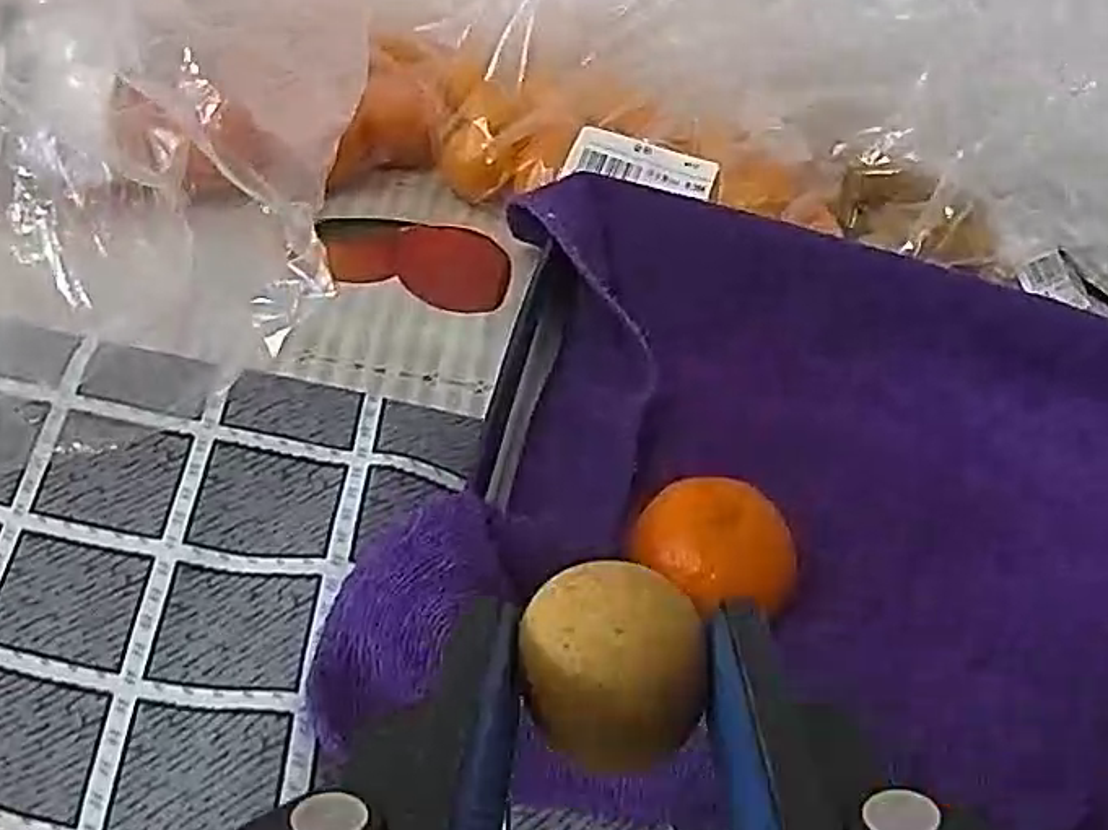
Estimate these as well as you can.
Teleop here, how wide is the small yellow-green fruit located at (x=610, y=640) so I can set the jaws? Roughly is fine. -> approximately 0.02 metres
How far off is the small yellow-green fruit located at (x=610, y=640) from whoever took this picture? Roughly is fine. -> approximately 0.10 metres
